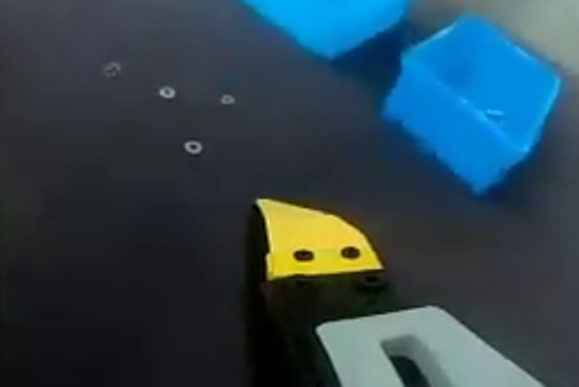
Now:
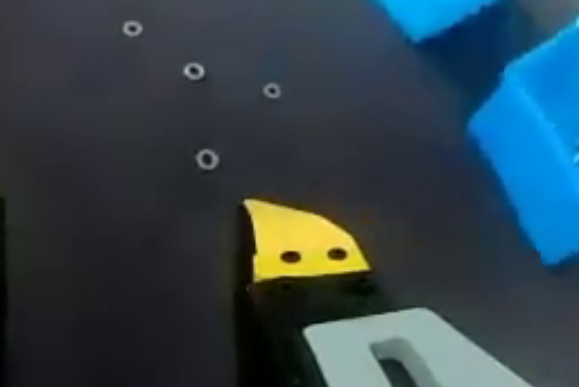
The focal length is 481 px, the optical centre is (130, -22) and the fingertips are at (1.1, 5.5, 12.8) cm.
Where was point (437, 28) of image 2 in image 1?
[345, 47]
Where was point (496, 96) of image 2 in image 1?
[402, 80]
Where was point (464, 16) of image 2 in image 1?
[366, 39]
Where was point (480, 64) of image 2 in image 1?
[385, 67]
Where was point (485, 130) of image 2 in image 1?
[399, 104]
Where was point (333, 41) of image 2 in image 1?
[266, 66]
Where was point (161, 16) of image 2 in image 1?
[132, 58]
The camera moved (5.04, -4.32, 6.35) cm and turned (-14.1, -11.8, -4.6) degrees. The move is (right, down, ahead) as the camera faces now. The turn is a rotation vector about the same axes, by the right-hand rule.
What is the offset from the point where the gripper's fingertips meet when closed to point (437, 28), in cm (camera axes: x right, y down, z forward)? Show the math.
In image 1: (345, 47)
Lens distortion: large, but it mostly cancels out here
Without the rotation = (345, 47) rotated by (14.1, 11.8, 4.6) degrees = (473, -48)
Disparity in y = -48 - 28 = -76 px
Pixels from centre = -48 - (-22) = -26 px
Depth = (focal length * move down - pixels from centre * move ahead) / disparity = (481 * (-4.32) - (-26) * 6.35) / (-76) = (-2077.92 - (-165.1)) / (-76) = -1912.82 / (-76) = 25.2 cm
Right of the camera ≈ 18.9 cm
Down from the camera ≈ 3.1 cm
Offset = (right, down, depth) - fingertips = (18.9, 3.1, 25.2) - (1.1, 5.5, 12.8) = (17.8, -2.4, 12.4) cm
If I closed now, would that point be between the fingertips? no
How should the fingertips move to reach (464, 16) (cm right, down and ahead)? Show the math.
In image 1: (366, 39)
Lens distortion: large, but it mostly cancels out here
Without the rotation = (366, 39) rotated by (14.1, 11.8, 4.6) degrees = (501, -54)
Disparity in y = -54 - 16 = -70 px
Pixels from centre = -54 - (-22) = -32 px
Depth = (focal length * move down - pixels from centre * move ahead) / disparity = (481 * (-4.32) - (-32) * 6.35) / (-70) = (-2077.92 - (-203.2)) / (-70) = -1874.72 / (-70) = 26.8 cm
Right of the camera ≈ 22.6 cm
Down from the camera ≈ 2.6 cm
Offset = (right, down, depth) - fingertips = (22.6, 2.6, 26.8) - (1.1, 5.5, 12.8) = (21.5, -2.9, 14.0) cm
If I closed now, would that point be between the fingertips? no
